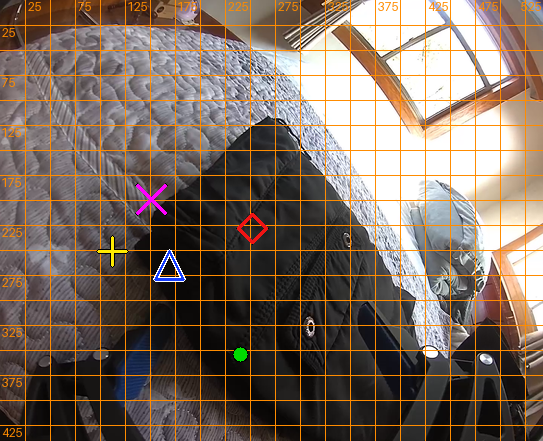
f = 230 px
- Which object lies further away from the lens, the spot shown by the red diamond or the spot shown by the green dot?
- the spot shown by the red diamond
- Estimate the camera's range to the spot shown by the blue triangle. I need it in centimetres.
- 10.2 cm
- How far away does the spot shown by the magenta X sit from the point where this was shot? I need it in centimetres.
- 13.2 cm
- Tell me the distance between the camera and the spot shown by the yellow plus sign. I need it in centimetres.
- 10.2 cm
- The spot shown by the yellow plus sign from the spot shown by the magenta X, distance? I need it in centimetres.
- 4.3 cm
